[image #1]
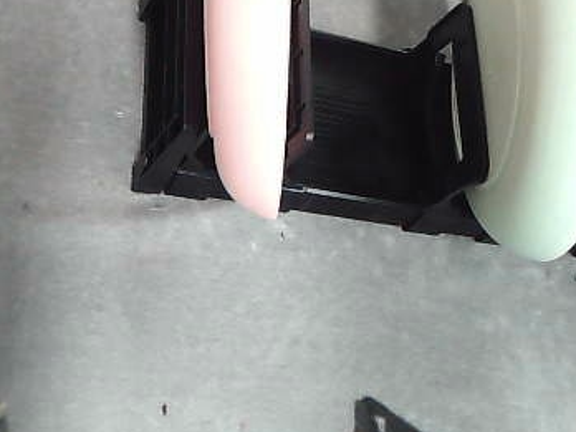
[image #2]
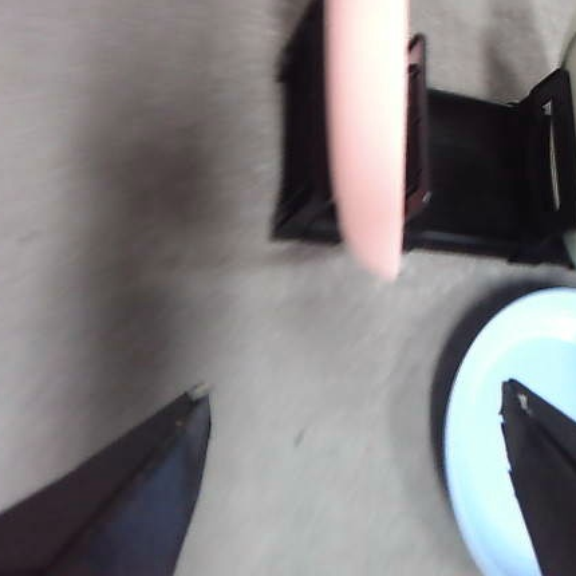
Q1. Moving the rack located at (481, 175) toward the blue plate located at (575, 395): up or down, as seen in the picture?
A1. Down.

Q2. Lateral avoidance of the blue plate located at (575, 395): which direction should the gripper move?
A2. Left.

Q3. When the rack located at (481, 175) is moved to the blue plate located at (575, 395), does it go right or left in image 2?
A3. Right.

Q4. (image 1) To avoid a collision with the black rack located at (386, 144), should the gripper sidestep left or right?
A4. Left.

